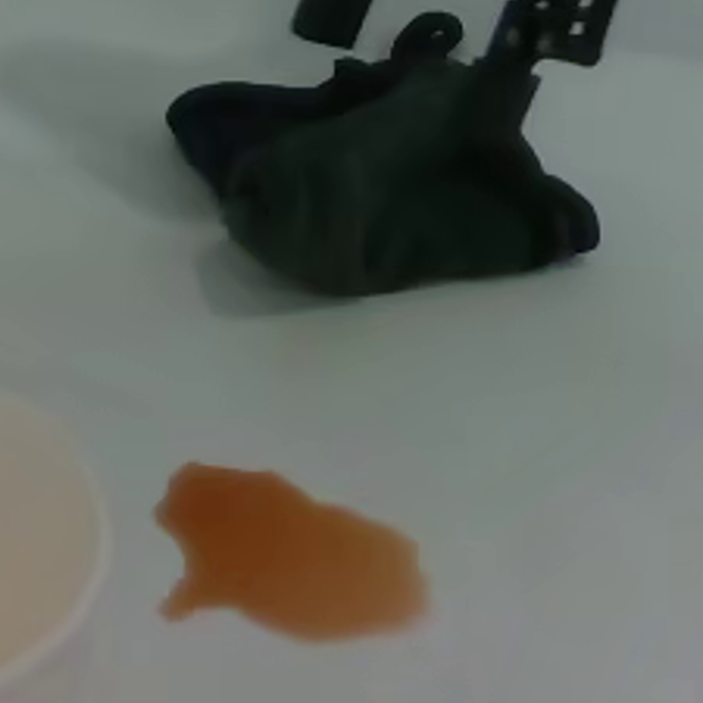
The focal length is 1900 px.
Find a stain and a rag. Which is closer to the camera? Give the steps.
Stain: pixel (295, 554), depth ≈ 39.0 cm
Rag: pixel (388, 176), depth ≈ 48.2 cm
Comparison: 39.0 < 48.2
Answer: stain
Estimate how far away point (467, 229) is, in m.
0.48
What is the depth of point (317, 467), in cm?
41.5
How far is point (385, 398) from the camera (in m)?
0.44
